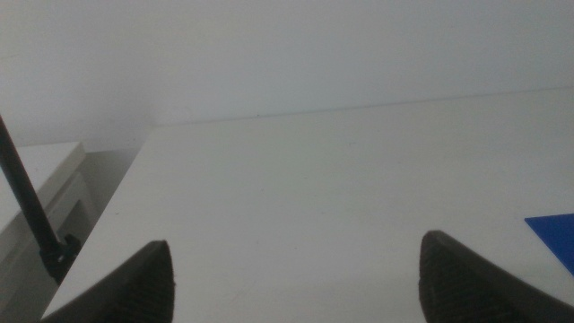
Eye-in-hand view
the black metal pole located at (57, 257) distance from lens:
43.4 centimeters
